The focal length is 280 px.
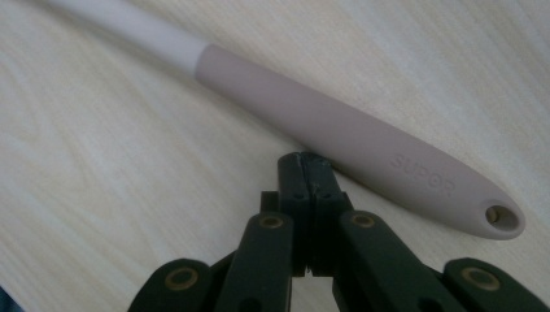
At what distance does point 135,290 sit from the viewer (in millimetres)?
131

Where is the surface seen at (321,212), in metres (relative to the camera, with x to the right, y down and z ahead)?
(0.012, 0.015, 0.073)

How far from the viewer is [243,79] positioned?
10.2 centimetres

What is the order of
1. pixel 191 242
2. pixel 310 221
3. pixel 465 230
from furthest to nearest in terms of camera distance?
1. pixel 191 242
2. pixel 465 230
3. pixel 310 221

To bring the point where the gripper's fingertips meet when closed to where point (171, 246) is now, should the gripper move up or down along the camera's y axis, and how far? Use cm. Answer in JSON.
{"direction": "down", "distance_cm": 3.4}

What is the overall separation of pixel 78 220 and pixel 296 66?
0.120 m

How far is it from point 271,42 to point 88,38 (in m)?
0.079

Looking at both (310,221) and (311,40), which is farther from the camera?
(311,40)

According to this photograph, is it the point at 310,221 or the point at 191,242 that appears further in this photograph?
the point at 191,242

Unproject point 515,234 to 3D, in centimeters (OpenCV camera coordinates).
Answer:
(8.7, 2.9, 10.1)

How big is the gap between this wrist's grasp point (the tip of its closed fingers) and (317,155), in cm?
2.0

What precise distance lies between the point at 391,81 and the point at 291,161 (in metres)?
0.057

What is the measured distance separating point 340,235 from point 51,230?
0.136m

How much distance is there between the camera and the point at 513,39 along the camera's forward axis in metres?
0.109

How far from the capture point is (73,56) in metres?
0.121

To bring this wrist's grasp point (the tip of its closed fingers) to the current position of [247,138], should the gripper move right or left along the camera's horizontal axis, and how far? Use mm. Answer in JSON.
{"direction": "left", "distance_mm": 20}

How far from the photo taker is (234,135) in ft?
0.395

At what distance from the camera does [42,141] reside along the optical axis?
0.126 m

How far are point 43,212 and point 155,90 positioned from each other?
79 millimetres

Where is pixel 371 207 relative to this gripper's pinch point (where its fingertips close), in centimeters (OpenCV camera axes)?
(3.2, 1.5, 0.7)

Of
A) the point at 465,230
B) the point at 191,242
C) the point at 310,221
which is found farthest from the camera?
the point at 191,242

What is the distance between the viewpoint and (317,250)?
0.248 feet

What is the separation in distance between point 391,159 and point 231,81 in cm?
6.4

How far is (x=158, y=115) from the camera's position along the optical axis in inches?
4.78

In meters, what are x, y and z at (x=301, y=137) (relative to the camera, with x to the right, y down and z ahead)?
(0.009, -0.006, 0.090)

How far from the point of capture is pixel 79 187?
127mm
